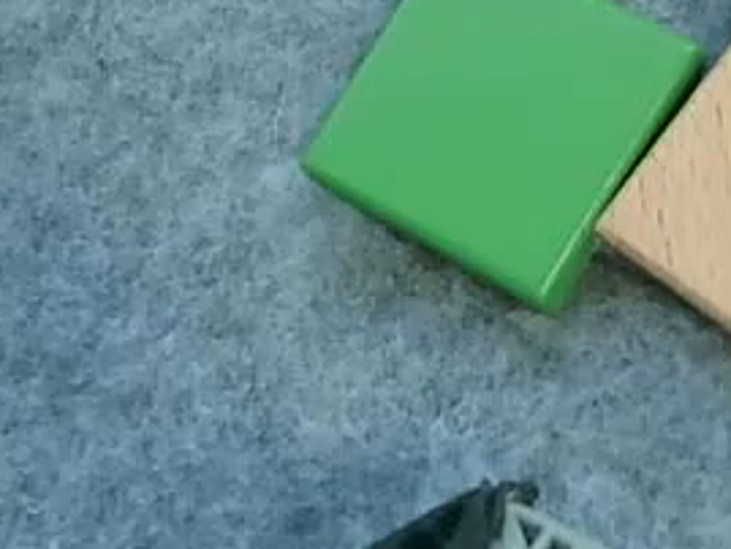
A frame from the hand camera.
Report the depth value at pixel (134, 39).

7 inches

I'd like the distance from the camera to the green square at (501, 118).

6 inches

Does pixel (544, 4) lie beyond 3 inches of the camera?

yes

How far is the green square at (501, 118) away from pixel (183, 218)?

2 inches

